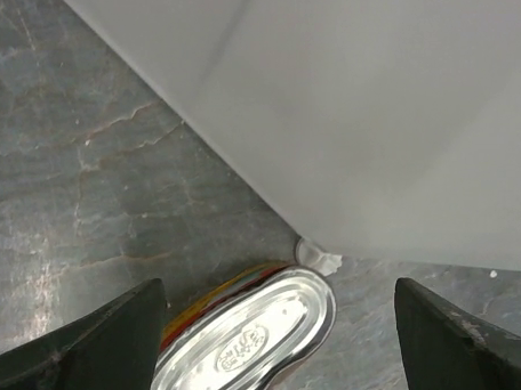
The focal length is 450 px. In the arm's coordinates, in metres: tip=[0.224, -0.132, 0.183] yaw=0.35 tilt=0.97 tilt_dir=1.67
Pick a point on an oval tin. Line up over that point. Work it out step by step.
Oval tin: pixel (215, 370)
Where the gripper would land: (194, 270)
Offset right in the image ≈ 0.006 m
Offset up in the image ≈ -0.061 m
Image right, in the arm's axes = (cos(yaw), sin(yaw)) = (cos(0.35), sin(0.35)) = (0.939, 0.343)
Image up, in the arm's axes = (-sin(yaw), cos(yaw)) = (-0.343, 0.939)
Move = offset right · image right + offset up · image up = 0.006 · (0.939, 0.343) + (-0.061) · (-0.343, 0.939) = (0.027, -0.055) m
Target = tip + move = (0.224, -0.132) + (0.027, -0.055) = (0.251, -0.187) m
Length of the move = √(0.027² + (-0.055)²) = 0.061 m
Lined up to begin with (within 0.02 m)? 0.061 ≥ 0.02, so no
